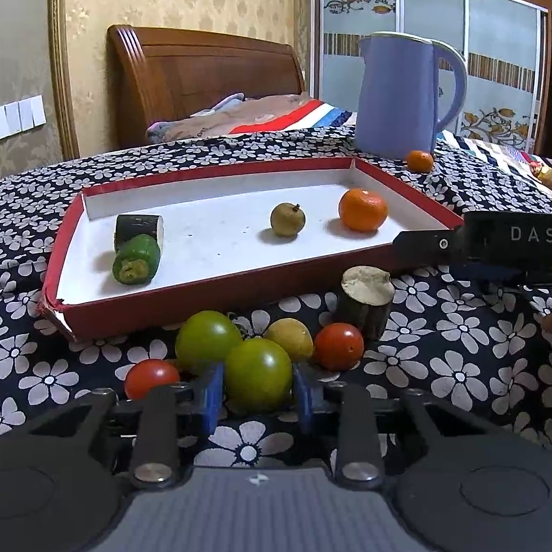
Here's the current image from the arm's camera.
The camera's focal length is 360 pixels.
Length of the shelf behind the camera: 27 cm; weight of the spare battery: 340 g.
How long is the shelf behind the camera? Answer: The shelf behind the camera is 27 cm long.
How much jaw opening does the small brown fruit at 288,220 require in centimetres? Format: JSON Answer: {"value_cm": 2.9}
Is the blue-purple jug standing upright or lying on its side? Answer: The jug is standing upright.
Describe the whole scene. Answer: A black gripper reaches towards a group of small red, green and yellowish fruits or vegetables on a black cloth with white flowers. Behind them is a red-rimmed tray with a white base holding a few more pieces, with a blue-purple jug further back. A bed with a wooden headboard and a cabinet with patterned panels are in the background.
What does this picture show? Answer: It shows a gripper in front of assorted small produce and a red-edged tray on a floral cloth, in what looks like a bedroom.
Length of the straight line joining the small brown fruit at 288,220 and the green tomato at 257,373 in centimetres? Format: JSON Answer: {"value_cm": 16.9}
